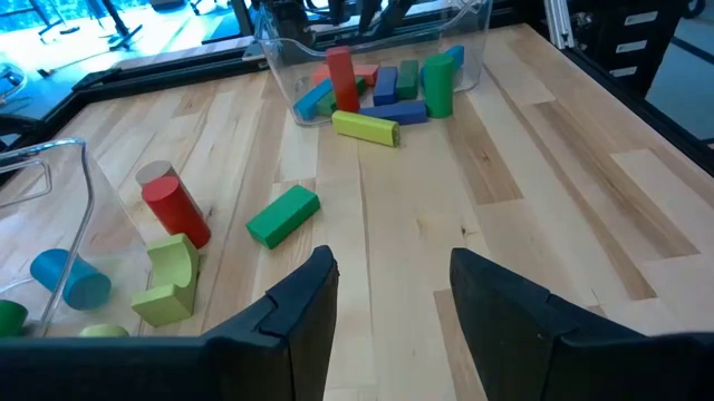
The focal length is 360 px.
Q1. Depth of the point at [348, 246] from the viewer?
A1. 28.7 centimeters

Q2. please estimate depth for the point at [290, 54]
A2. 36.5 centimeters

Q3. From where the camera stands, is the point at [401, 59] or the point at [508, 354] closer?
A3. the point at [508, 354]

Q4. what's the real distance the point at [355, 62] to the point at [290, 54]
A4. 6.9 centimeters

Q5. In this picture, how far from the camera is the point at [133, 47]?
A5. 345.2 centimeters

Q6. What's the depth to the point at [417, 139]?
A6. 37.4 centimeters

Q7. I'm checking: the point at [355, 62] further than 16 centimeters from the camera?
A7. yep

